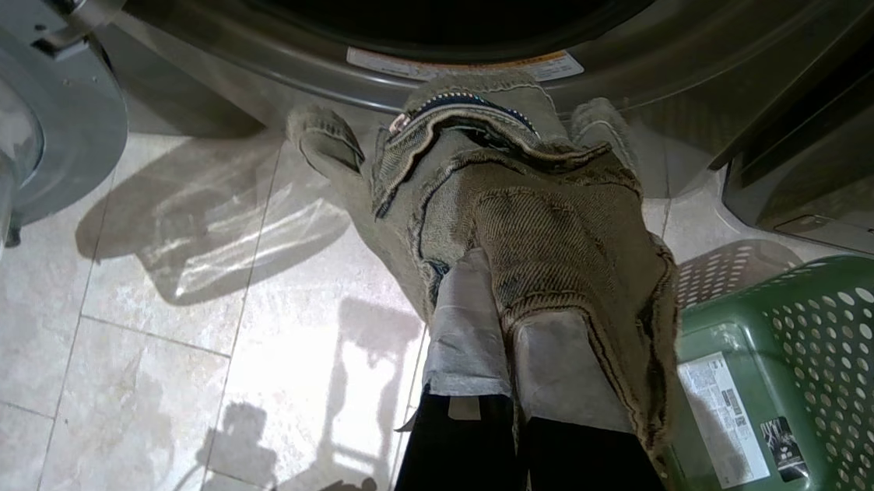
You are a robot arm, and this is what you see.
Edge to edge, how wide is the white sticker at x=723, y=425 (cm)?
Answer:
7.0 cm
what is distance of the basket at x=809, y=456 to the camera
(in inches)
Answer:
27.4 in
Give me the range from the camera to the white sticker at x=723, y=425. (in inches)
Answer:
28.8 in
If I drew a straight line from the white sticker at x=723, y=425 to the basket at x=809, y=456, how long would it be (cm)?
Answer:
11.4 cm
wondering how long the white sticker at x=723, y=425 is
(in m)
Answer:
0.189 m
